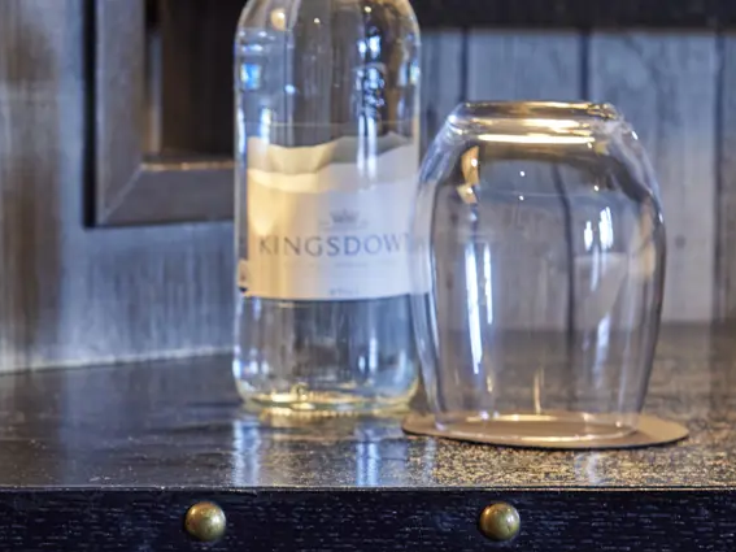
**Tell me how long the round coaster located at (602, 444) is, end to end.**
0.089 meters

**Give me the range from the camera to the upturned glass tumbler located at (538, 273).**
1.010 meters

**Taking depth into account, what's the distance between the round coaster located at (602, 444) and the upturned glass tumbler located at (538, 273)?**
0.070 meters

**0.2 meters wide hole, the upturned glass tumbler located at (538, 273) pass or not
(Y/N)**
Y

